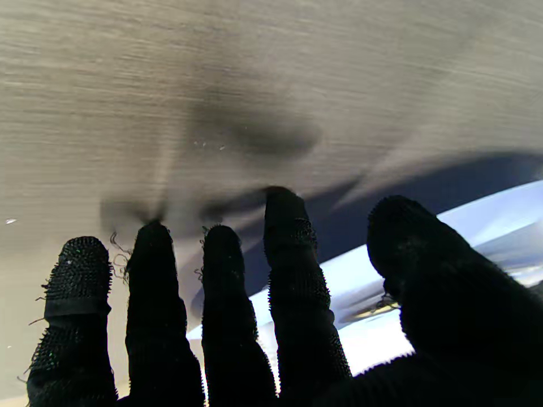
- What's the depth to pixel (x=43, y=208)?
A. 18.2 cm B. 27.6 cm C. 41.8 cm D. 12.0 cm
- D
- Pixel (x=216, y=124) closer than 8 cm to the lens?
A. Yes B. No
- B
- Please compare pixel (x=232, y=126) and pixel (x=172, y=86) and say which is nearer to the camera.
A. pixel (x=172, y=86) B. pixel (x=232, y=126)
- A
- Need depth of pixel (x=218, y=127) from the camera.
A. 11.3 cm B. 19.0 cm
- A
- Pixel (x=361, y=17) is how far from the camera?
A. 2.0 cm B. 9.5 cm C. 4.4 cm
- B
- How far is it from pixel (x=285, y=173) over to pixel (x=218, y=127)?
A. 7.1 cm B. 4.6 cm
- B
- Give me the range from the camera to pixel (x=285, y=173).
A. 28.1 cm B. 14.9 cm
- B
